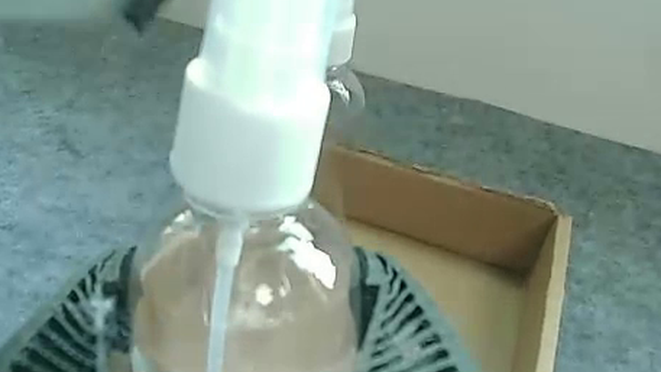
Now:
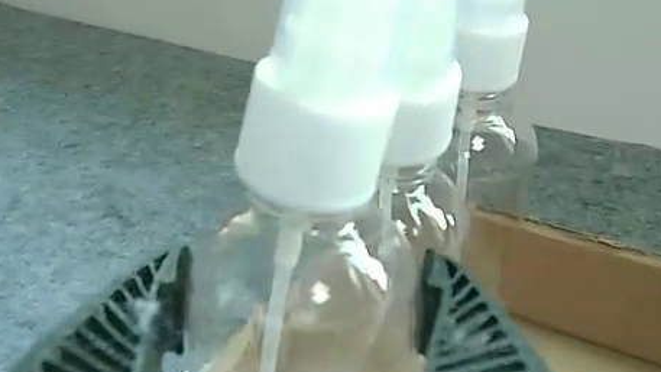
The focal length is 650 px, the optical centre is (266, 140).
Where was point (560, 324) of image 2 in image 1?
[389, 224]
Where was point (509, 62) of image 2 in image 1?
[347, 46]
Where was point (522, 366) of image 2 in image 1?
on the gripper
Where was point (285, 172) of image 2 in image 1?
moved
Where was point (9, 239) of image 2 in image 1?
out of view
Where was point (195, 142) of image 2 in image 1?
[132, 91]
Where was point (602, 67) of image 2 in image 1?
[449, 40]
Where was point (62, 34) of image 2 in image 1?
out of view
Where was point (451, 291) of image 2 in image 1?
on the gripper
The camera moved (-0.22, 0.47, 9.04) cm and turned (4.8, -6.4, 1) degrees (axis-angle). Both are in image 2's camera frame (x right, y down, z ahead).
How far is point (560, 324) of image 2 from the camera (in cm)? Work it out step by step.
Match in image 1: (389, 224)
Lens distortion: small
Corrected for the turn = (389, 224) rotated by (-4.8, 6.4, -1) degrees = (471, 280)
Shift in x = 471 - 560 = -89 px
Pixels from centre = 471 - 266 = 205 px
Depth = (focal length * move right - pixels from centre * move ahead) / shift = (650 * (-0.22) - 205 * 9.04) / (-89) = (-143 - 1853.2) / (-89) = -1996.2 / (-89) = 22.4 cm
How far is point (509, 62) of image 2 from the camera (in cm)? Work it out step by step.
Match in image 1: (347, 46)
Lens distortion: small
Corrected for the turn = (347, 46) rotated by (-4.8, 6.4, -1) degrees = (420, 98)
Shift in x = 420 - 509 = -89 px
Pixels from centre = 420 - 266 = 154 px
Depth = (focal length * move right - pixels from centre * move ahead) / shift = (650 * (-0.22) - 154 * 9.04) / (-89) = (-143 - 1392.16) / (-89) = -1535.16 / (-89) = 17.2 cm
